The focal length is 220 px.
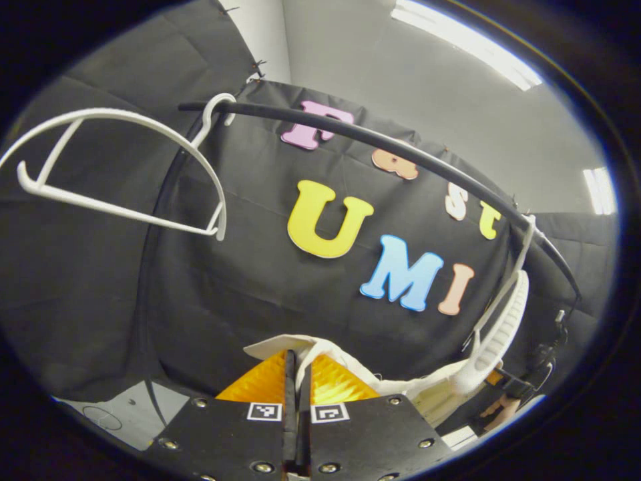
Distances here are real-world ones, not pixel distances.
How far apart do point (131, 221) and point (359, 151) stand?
3.396 ft

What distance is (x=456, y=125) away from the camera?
143.9 centimetres

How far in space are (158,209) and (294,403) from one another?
0.944m

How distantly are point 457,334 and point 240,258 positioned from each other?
1.253 meters

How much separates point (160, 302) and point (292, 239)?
0.742 m

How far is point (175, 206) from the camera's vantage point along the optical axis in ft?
2.495

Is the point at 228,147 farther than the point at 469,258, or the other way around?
the point at 469,258

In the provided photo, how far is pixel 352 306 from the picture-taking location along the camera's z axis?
0.855 meters

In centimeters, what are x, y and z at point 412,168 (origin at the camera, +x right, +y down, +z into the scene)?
(45.6, -39.8, 92.3)

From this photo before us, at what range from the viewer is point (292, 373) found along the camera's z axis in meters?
0.096

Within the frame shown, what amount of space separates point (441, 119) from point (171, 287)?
8.103 ft

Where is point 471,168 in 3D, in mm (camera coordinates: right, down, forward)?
(915, -483, 975)

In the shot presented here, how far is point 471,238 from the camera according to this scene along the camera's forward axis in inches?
37.20

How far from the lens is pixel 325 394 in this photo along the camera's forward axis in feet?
0.253

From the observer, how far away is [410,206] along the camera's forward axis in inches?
35.78

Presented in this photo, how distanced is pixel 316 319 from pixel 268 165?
0.773 metres

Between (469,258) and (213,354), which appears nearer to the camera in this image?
(213,354)

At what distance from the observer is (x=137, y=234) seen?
63.7 cm

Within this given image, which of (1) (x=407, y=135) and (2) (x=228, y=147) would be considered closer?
(2) (x=228, y=147)

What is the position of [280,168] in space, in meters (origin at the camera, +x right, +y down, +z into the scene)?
(-0.166, -0.349, 0.851)

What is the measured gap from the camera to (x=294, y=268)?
0.841 m
